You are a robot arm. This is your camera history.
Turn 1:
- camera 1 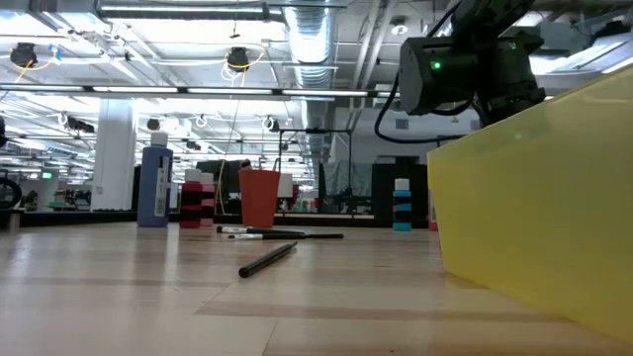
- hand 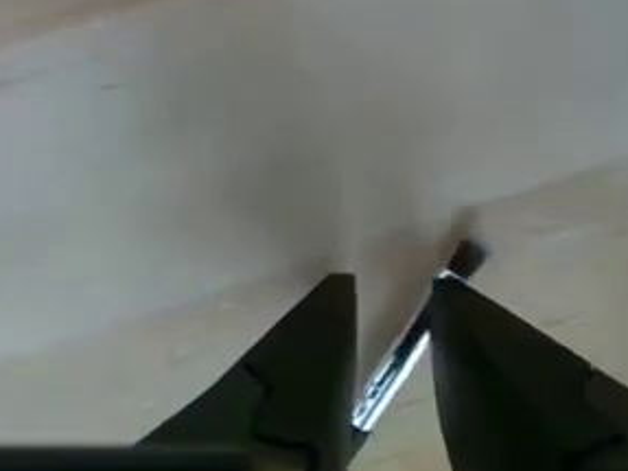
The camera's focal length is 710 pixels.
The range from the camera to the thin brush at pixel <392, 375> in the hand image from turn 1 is 119 mm.
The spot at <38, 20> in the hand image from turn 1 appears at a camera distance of 87 mm.
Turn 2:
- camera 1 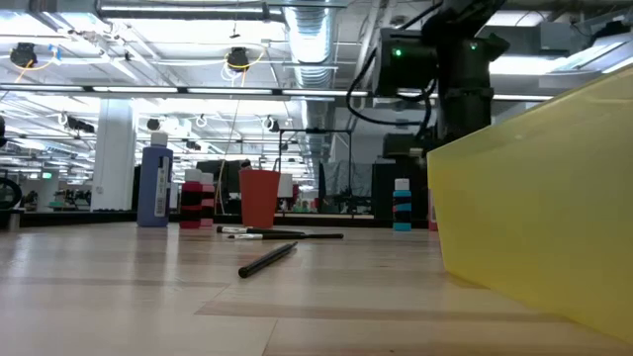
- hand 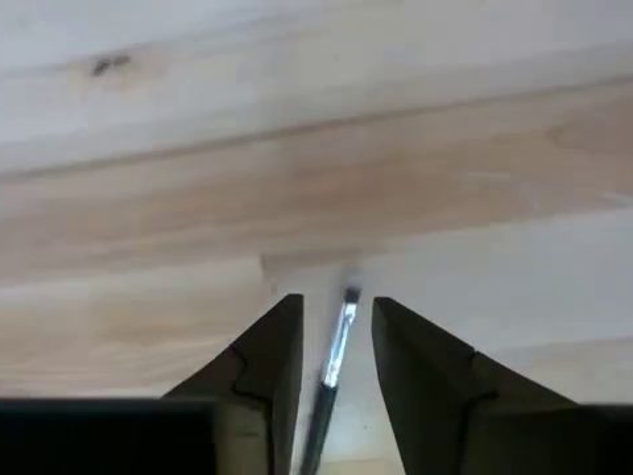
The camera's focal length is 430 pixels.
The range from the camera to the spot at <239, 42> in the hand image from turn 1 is 92 mm.
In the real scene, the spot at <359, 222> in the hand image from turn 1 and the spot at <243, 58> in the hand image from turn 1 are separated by 30 mm, point to point.
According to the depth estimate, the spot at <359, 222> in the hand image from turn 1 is 106 mm from the camera.
